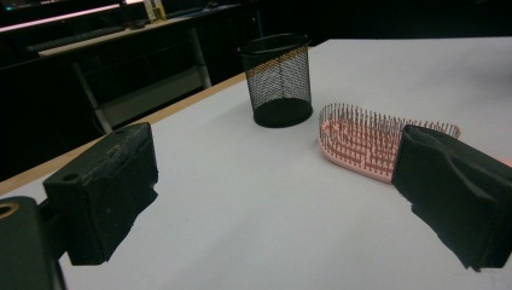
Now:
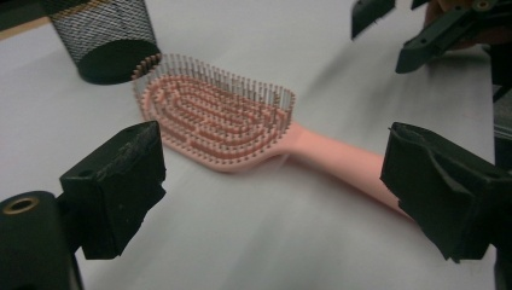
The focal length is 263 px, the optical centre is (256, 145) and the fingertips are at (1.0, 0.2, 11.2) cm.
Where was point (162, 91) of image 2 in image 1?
[332, 129]
